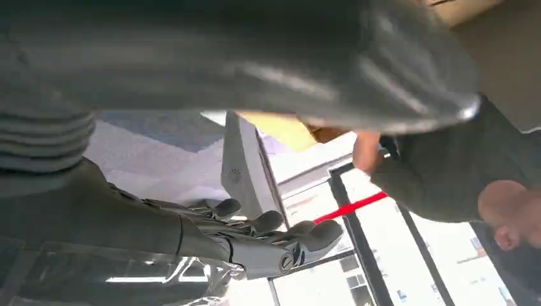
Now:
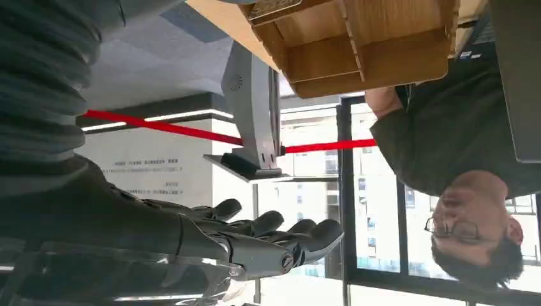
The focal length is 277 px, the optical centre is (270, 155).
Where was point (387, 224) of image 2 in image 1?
[422, 286]
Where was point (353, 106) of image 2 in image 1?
[342, 176]
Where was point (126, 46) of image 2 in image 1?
[121, 174]
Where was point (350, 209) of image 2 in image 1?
[378, 281]
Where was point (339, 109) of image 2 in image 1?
[331, 181]
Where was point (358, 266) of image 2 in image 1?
out of view
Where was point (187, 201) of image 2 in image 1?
out of view
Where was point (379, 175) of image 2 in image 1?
[392, 235]
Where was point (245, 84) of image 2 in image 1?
[244, 175]
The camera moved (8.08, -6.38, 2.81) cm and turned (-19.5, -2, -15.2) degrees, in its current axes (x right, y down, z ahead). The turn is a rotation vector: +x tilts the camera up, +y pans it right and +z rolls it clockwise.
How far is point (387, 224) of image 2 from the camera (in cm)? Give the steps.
Same point in image 1: (422, 286)
Lens distortion: small
Without the rotation = (422, 286) rotated by (19.5, 2, 15.2) degrees = (392, 217)
Disparity in y = 217 - 224 = -7 px, too small to triangulate
Depth ≈ 344.2 cm
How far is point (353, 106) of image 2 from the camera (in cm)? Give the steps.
Same point in image 1: (342, 176)
Lens distortion: small
Without the rotation = (342, 176) rotated by (19.5, 2, 15.2) degrees = (358, 101)
Disparity in x = 358 - 353 = 5 px, too small to triangulate
Depth ≈ 376.4 cm
